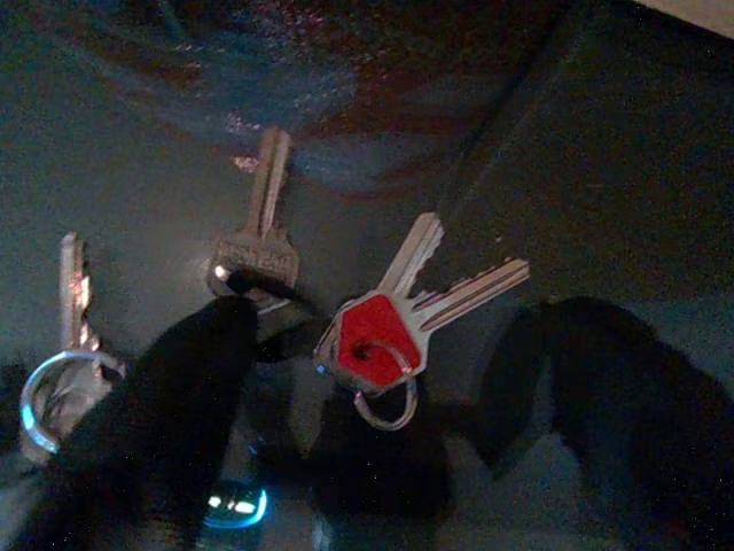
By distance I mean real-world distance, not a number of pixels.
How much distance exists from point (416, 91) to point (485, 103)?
1.9 centimetres

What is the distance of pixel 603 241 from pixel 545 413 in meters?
0.047

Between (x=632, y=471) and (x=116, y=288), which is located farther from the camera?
(x=116, y=288)

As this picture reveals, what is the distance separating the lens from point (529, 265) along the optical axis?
0.382ft

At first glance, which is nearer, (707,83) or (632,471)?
(632,471)

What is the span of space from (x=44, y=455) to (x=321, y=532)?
0.213 feet

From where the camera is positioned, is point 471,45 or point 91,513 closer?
point 91,513

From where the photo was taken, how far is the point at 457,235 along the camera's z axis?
0.374ft

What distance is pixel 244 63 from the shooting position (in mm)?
118

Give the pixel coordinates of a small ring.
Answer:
(410,406)

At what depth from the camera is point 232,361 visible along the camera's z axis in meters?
0.083

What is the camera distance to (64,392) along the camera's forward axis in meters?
0.107

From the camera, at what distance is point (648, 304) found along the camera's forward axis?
119mm

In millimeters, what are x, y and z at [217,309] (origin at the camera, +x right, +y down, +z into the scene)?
(-29, 7, 88)

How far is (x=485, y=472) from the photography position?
111 mm

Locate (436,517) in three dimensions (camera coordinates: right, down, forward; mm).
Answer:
(16, 58, 109)

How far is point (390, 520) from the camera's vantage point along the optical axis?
0.108 metres
